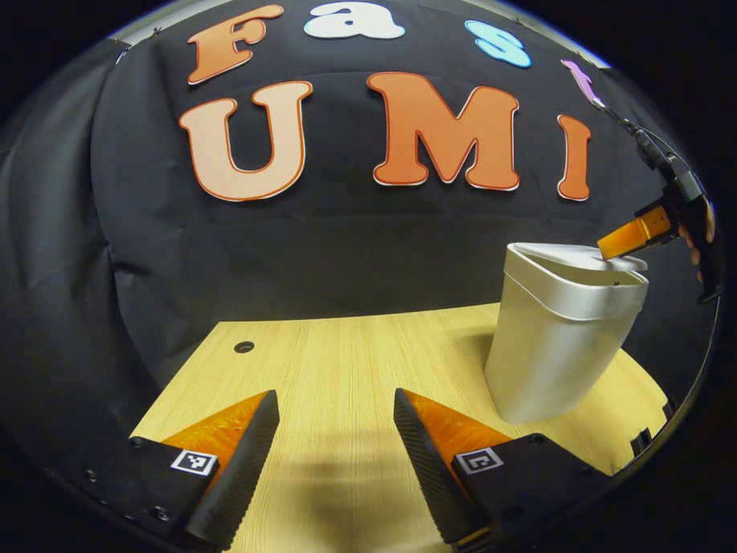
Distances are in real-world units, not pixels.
distance from the point at 402,384 to the point at 330,323: 28.9 cm
the point at 200,164 depth estimate: 42.0 cm
estimated depth of the point at 491,398: 40.5 cm
